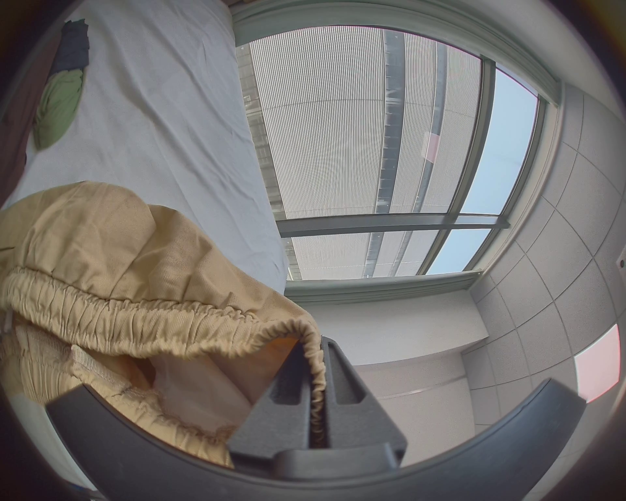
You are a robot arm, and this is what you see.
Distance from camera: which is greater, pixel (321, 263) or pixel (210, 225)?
Pixel (321, 263).

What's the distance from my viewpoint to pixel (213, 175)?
Approx. 0.52m.

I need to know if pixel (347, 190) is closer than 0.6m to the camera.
No.

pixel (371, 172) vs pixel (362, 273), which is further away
Pixel (362, 273).

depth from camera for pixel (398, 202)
Approx. 1.34m.

